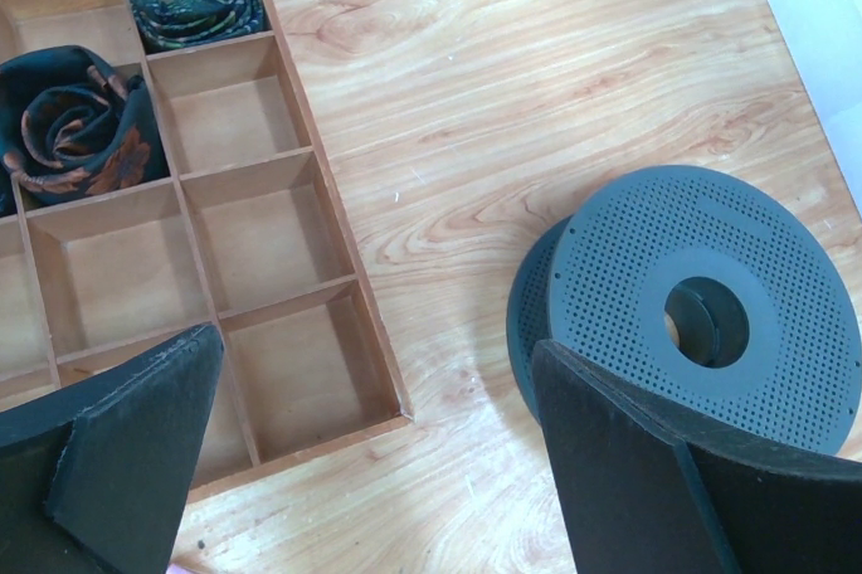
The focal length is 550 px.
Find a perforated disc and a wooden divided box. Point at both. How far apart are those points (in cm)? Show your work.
Perforated disc: pixel (683, 247), depth ≈ 32.6 cm
Wooden divided box: pixel (5, 306), depth ≈ 32.3 cm
Difference across the image ≈ 41.0 cm
Depth difference = 32.6 - 32.3 = 0.3 cm
Straight-line distance = sqrt(difference across the image^2 + depth difference^2) = sqrt(41.0^2 + 0.3^2) = 41.0 cm
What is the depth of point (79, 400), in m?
0.091
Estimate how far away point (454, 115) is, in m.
0.405
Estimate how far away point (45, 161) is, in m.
0.293
